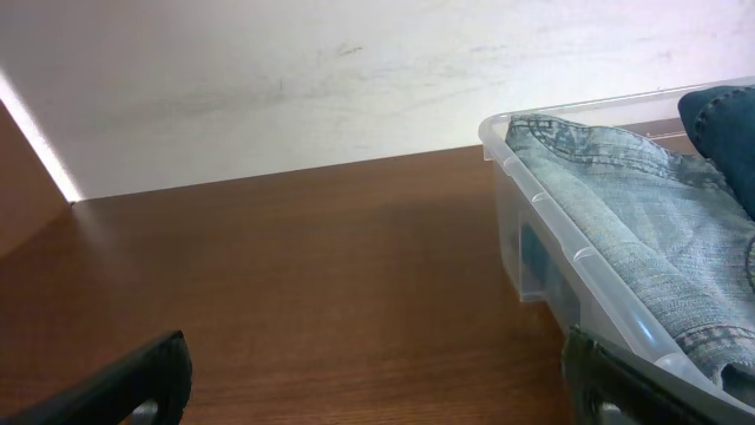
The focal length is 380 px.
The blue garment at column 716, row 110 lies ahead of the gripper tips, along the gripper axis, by 21.1 centimeters.
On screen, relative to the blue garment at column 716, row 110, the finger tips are lower.
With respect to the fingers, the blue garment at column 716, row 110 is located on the right.
